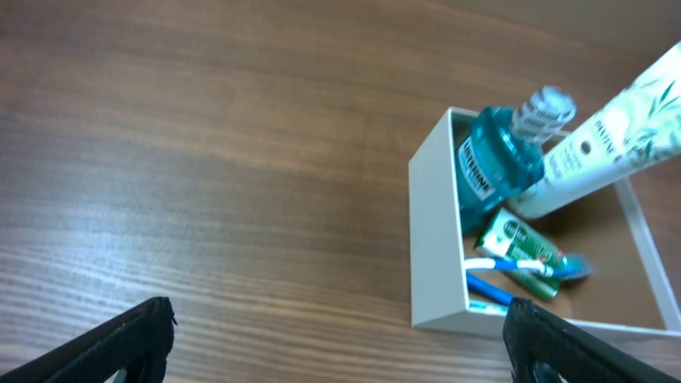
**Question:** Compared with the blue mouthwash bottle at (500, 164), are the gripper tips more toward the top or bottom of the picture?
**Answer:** The gripper tips are nearer the bottom of the picture than the blue mouthwash bottle at (500, 164).

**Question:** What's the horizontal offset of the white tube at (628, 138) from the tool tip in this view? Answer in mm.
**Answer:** 227 millimeters to the right, more or less.

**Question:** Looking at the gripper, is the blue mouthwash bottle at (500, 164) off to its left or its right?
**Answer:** right

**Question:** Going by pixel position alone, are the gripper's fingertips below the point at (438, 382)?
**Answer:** No.

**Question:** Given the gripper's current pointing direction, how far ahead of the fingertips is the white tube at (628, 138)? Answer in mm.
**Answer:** Something like 190 millimeters.

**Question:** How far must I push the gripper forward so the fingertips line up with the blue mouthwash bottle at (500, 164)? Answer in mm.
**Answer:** 193 millimeters forward.

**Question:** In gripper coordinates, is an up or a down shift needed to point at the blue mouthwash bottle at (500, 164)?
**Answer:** Shift down.

